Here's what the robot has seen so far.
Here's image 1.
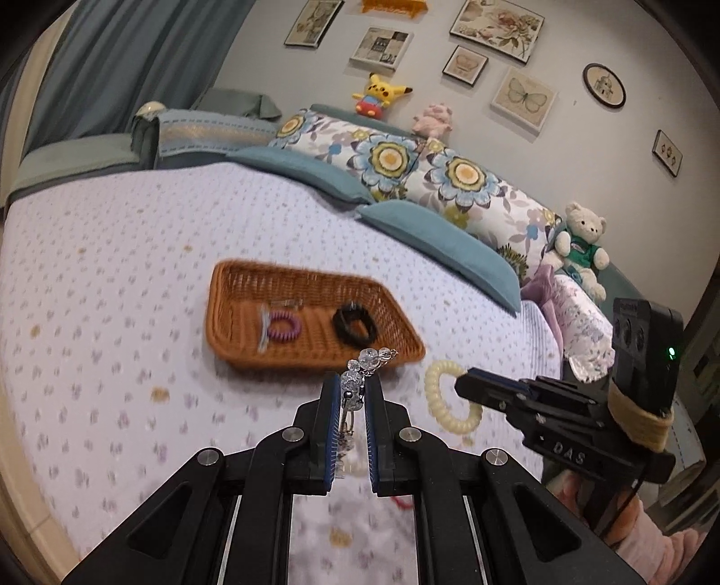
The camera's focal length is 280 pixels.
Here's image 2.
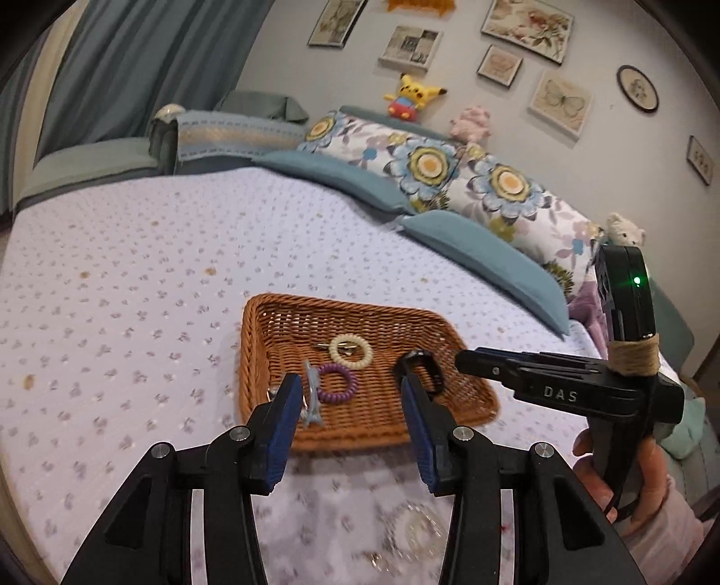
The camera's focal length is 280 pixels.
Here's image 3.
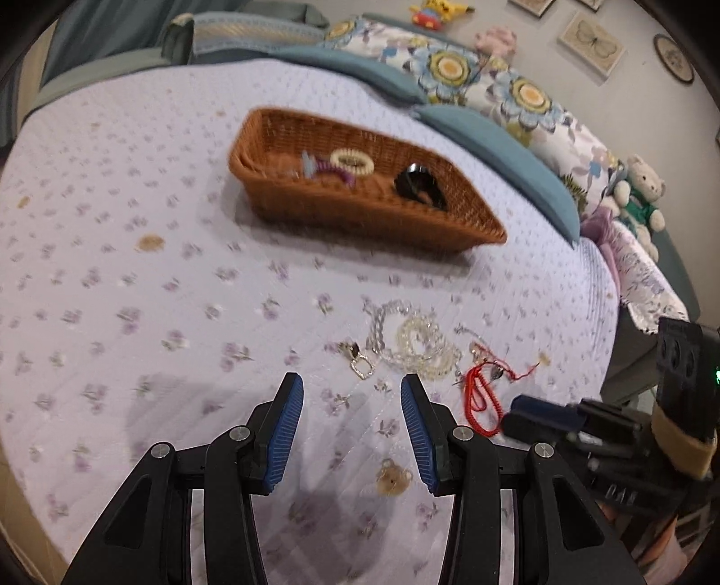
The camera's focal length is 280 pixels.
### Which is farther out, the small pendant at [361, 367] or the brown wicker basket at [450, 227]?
The brown wicker basket.

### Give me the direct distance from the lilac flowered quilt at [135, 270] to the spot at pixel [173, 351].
70 millimeters.

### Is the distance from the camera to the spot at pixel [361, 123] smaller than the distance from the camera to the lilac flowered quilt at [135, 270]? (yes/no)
No.

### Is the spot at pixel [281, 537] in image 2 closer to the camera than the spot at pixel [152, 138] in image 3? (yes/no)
Yes.

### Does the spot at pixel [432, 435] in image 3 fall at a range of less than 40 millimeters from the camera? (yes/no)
No.

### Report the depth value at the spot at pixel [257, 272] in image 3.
189 millimeters.

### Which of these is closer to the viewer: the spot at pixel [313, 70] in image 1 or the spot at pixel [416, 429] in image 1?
The spot at pixel [416, 429] in image 1.

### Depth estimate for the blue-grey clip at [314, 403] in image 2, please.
266 millimeters.

